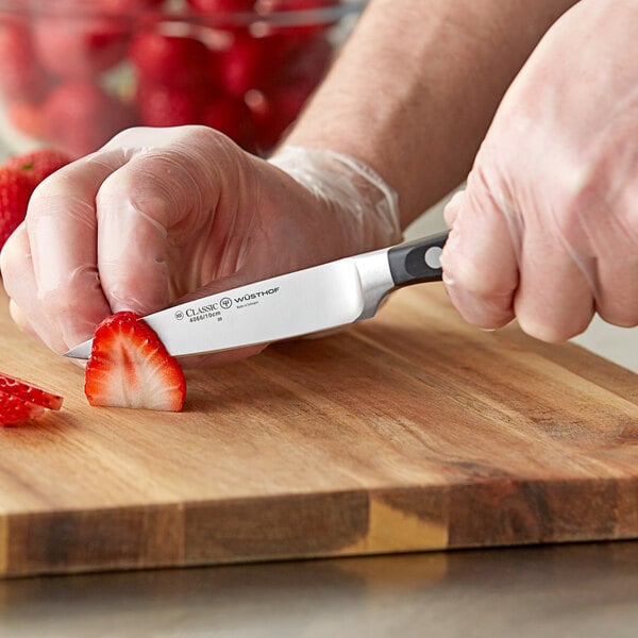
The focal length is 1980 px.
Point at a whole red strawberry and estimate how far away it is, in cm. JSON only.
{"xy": [83, 116], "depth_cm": 89.6}
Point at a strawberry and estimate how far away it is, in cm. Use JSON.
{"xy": [132, 367], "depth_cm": 63.5}
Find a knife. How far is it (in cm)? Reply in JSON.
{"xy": [294, 302], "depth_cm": 64.0}
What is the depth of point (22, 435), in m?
0.610
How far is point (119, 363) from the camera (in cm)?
63.3
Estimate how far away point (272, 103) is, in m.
0.913
